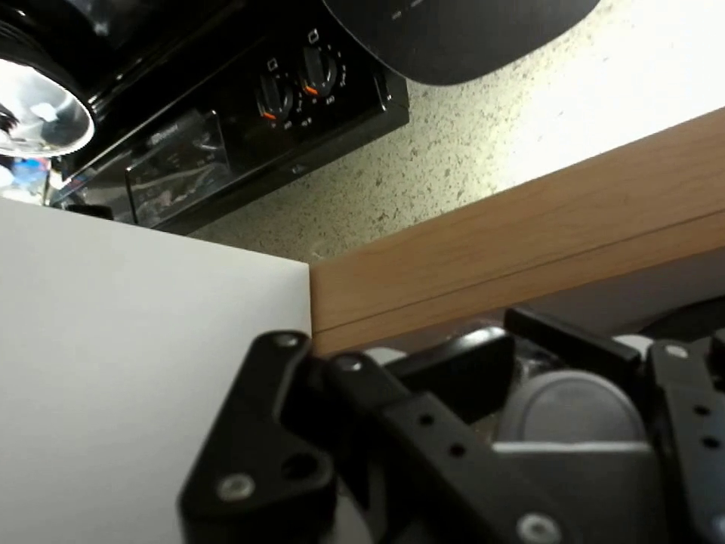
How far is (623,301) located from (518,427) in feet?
0.826

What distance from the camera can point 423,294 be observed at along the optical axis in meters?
0.342

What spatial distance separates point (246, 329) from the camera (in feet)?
1.174

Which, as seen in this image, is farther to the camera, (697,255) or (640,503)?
(697,255)

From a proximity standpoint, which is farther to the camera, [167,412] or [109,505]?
[167,412]

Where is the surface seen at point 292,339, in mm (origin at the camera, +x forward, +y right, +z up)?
(124, -15, -15)

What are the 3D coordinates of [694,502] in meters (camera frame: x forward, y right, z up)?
(0.070, 0.044, -0.031)

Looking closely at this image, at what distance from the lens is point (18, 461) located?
0.255 meters

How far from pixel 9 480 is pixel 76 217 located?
0.425 ft

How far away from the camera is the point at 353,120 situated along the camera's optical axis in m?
0.680

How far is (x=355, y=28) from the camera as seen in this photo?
58.0 cm

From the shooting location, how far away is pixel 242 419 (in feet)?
0.330

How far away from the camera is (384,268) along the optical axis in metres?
0.367

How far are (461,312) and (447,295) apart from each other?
0.048 feet

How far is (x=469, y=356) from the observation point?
0.126 m

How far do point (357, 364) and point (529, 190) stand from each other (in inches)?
8.83

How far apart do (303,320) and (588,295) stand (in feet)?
0.628

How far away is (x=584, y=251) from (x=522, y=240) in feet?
0.118

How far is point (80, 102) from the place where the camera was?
3.005ft

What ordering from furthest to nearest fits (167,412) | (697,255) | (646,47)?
(646,47) > (167,412) > (697,255)

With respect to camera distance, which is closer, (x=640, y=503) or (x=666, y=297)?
(x=640, y=503)

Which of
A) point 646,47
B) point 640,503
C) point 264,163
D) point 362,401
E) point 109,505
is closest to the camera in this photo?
point 640,503

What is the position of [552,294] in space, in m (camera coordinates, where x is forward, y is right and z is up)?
(0.292, 0.103, -0.012)
